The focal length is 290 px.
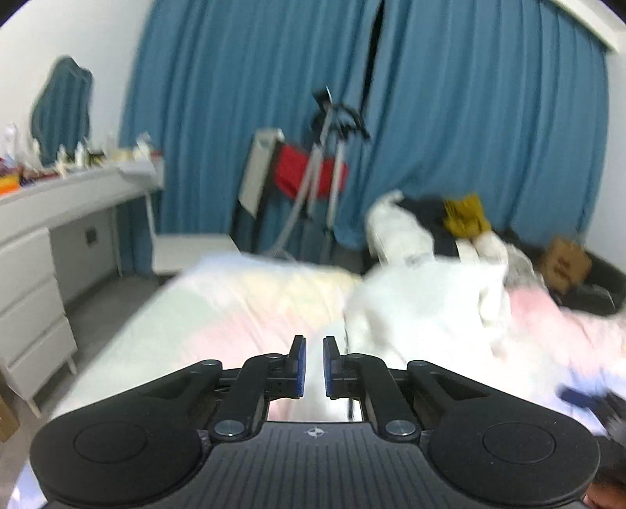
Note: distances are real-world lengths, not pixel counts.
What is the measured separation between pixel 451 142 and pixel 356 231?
2.393 feet

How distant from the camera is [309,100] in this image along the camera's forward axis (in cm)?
134.3

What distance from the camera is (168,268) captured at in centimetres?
105.2

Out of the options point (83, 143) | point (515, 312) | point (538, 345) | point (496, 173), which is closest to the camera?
point (538, 345)

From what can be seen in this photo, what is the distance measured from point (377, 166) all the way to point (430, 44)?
0.797 metres

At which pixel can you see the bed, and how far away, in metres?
(219, 313), 0.399 metres

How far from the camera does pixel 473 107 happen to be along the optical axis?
1.255 metres

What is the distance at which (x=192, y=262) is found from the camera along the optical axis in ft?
3.708

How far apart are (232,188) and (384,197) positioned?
825mm

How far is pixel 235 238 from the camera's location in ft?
4.764

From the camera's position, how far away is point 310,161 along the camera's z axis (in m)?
1.284

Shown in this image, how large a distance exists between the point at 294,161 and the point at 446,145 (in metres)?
0.819

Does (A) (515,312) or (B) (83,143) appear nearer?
(A) (515,312)

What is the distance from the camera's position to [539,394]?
344 mm

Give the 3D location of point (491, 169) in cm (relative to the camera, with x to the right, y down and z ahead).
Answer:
(100.8, -59.1, 138.7)

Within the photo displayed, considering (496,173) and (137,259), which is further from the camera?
(137,259)

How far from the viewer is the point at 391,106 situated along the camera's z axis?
4.313ft

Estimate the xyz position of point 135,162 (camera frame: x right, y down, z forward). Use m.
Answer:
(-0.849, -0.525, 1.140)
